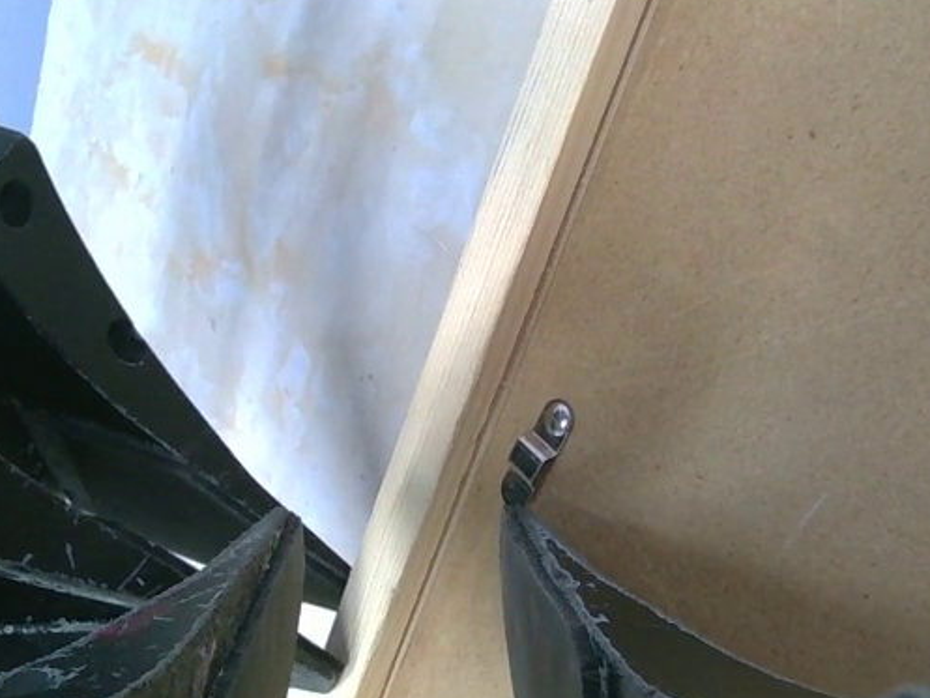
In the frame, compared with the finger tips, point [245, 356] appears higher.
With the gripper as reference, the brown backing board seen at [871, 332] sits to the right.
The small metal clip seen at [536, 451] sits 2.8 cm from the gripper's fingertips.
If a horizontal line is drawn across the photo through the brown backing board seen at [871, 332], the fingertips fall below it.
